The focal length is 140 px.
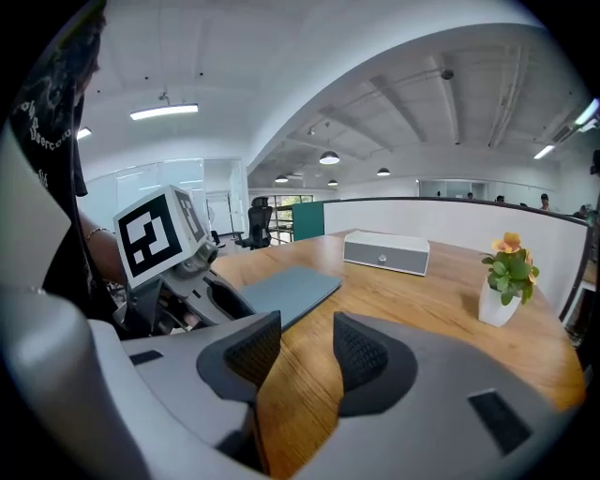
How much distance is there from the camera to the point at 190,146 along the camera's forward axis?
2.408 meters

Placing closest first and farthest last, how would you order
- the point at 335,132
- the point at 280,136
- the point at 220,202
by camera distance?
1. the point at 280,136
2. the point at 335,132
3. the point at 220,202

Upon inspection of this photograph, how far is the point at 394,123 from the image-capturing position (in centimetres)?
299.1

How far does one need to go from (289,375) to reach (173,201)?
0.718ft

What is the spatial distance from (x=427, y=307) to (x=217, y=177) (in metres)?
4.935

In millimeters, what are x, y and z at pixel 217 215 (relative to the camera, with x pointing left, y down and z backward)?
(2861, -951, -4289)

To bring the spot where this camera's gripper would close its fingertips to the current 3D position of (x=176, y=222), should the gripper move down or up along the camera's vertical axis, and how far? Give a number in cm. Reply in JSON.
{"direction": "up", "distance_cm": 7.0}

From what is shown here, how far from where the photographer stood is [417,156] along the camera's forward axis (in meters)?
3.787

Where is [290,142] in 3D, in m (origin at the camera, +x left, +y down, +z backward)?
(0.427, -3.239, -3.999)

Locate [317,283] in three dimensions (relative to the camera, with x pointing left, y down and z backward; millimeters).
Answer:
(-32, 92, -316)

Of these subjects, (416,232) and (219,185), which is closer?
(416,232)

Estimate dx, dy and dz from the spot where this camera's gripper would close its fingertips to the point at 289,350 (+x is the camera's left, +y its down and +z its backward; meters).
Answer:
(0.013, 0.093, -0.061)

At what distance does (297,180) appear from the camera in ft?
18.658

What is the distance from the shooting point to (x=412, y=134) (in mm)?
3317

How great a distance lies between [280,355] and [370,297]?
0.667 ft

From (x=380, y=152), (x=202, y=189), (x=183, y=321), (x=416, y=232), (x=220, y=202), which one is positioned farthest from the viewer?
(x=380, y=152)

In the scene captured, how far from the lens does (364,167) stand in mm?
5485

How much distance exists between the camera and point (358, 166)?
18.534ft

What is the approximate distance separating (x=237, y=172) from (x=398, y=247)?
4.109m

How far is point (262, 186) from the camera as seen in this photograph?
16.768 ft

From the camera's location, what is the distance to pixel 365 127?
342.0 centimetres

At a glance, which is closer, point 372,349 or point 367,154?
point 372,349

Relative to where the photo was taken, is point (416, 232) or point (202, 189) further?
point (202, 189)

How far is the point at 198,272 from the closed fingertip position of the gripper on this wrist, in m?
0.111

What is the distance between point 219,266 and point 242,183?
3.541 m

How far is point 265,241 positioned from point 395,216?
6.674ft

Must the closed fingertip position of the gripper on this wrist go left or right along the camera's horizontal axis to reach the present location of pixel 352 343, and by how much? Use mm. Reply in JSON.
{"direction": "right", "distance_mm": 39}
